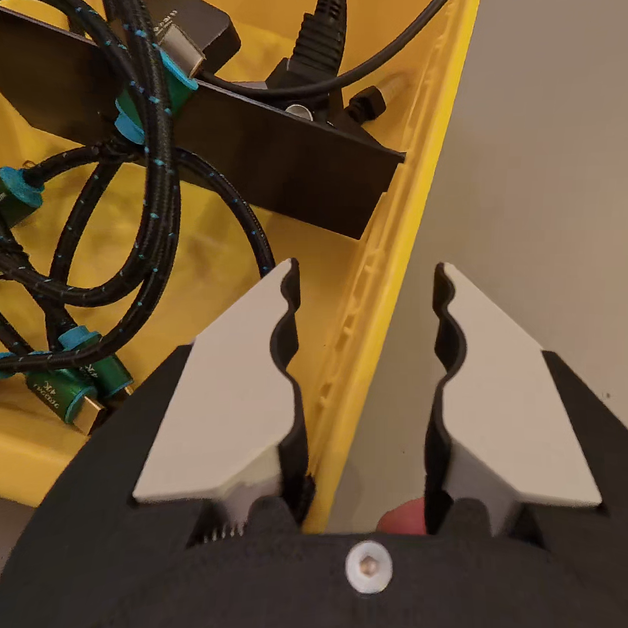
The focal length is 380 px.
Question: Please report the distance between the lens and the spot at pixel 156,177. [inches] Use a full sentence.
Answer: From where the picture was taken, the spot at pixel 156,177 is about 4.6 inches away.

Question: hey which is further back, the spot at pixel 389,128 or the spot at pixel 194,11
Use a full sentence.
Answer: Of the spot at pixel 389,128 and the spot at pixel 194,11, the more distant from the viewpoint is the spot at pixel 389,128.

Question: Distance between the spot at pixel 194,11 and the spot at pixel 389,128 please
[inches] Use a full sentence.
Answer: The spot at pixel 389,128 lies at a distance from the spot at pixel 194,11 of about 4.4 inches.

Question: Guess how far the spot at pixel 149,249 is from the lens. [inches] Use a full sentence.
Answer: In this image, the depth of the spot at pixel 149,249 is roughly 4.9 inches.

